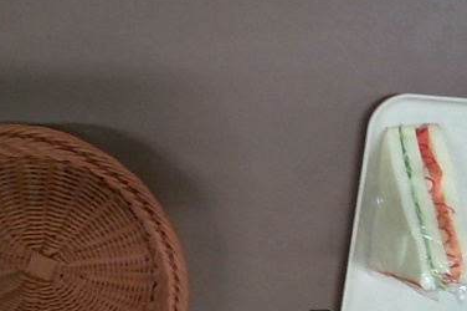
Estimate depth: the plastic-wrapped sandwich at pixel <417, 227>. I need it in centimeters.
approximately 39.7 centimeters
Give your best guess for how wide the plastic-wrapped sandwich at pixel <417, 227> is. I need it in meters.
approximately 0.077 meters
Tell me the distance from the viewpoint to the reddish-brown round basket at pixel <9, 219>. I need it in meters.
approximately 0.459 meters
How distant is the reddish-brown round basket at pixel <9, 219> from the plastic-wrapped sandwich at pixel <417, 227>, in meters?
approximately 0.372 meters
